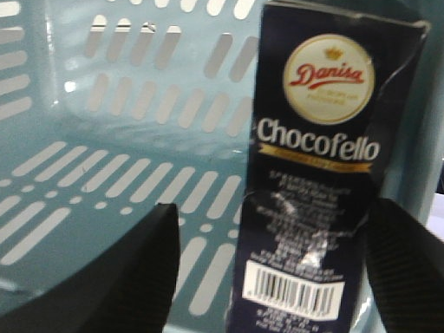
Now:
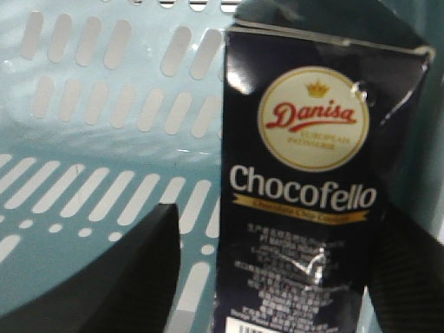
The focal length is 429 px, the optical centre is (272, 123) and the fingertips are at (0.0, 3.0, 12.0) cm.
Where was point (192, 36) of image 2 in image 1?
[233, 42]
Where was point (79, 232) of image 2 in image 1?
[121, 210]
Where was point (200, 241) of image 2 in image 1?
[228, 226]
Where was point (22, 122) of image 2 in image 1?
[77, 114]
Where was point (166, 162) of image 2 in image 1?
[202, 157]
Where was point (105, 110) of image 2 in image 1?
[151, 107]
